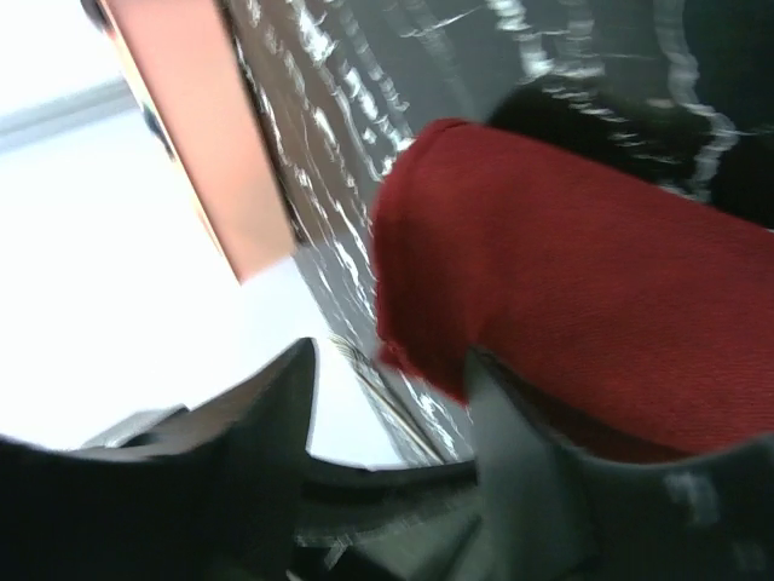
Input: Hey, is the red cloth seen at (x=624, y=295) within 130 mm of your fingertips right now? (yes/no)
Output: Yes
